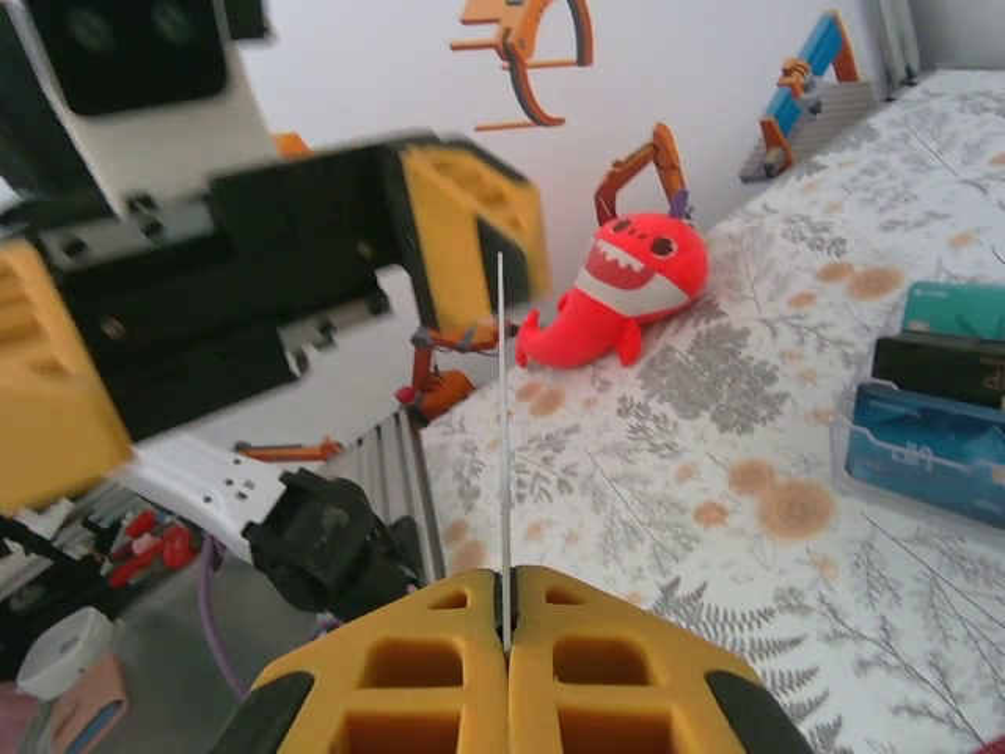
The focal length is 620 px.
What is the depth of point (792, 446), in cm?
43.0
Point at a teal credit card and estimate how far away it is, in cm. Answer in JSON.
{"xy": [964, 310], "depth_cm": 35.4}
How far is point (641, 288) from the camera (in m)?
0.578
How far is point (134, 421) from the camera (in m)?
0.176
